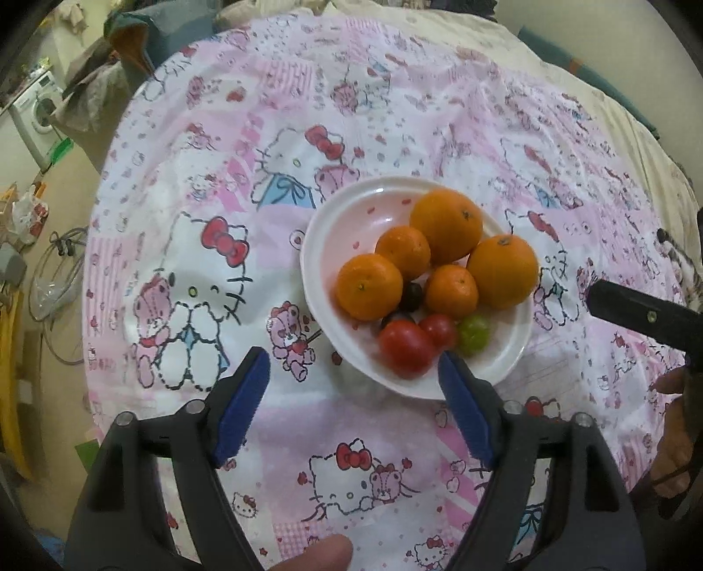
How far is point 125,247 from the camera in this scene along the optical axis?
196 millimetres

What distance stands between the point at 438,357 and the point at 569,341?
0.487 ft

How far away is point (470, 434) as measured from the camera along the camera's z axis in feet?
0.236

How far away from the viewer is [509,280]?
179 mm

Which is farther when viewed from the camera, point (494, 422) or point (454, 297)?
point (454, 297)

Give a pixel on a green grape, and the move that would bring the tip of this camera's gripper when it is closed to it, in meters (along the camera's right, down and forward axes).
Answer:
[473, 334], offset (0.087, 0.003, 0.048)

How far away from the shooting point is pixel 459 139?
0.309 meters

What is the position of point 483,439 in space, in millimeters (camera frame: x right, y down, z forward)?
(38, 46, 62)

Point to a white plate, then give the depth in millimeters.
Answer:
[317, 245], 196 millimeters

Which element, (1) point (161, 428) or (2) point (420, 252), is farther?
(2) point (420, 252)

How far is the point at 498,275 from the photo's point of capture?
0.594ft

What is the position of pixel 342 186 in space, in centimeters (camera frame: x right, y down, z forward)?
(-0.9, -8.9, 24.3)

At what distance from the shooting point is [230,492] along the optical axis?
4.67 inches

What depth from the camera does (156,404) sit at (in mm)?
131

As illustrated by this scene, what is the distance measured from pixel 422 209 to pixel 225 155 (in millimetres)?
201

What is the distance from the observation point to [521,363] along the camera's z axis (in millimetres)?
188

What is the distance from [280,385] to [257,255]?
0.307ft

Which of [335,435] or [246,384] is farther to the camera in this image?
[335,435]

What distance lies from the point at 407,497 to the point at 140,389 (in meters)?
0.199
